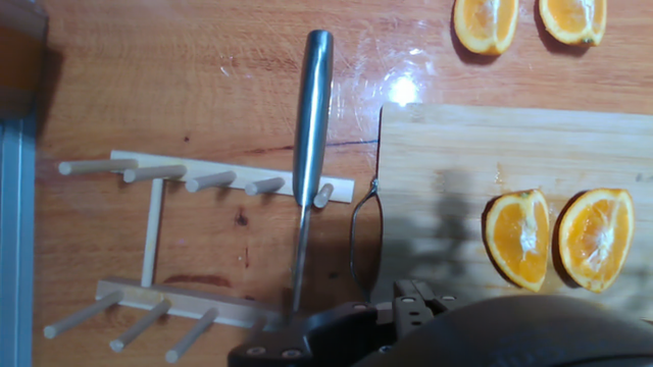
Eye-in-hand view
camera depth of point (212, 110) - 16 in
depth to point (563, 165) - 15 in
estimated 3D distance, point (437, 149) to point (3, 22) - 14 in
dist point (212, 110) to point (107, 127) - 4 in
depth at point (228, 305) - 16 in
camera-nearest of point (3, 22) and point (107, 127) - point (3, 22)
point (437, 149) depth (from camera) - 15 in
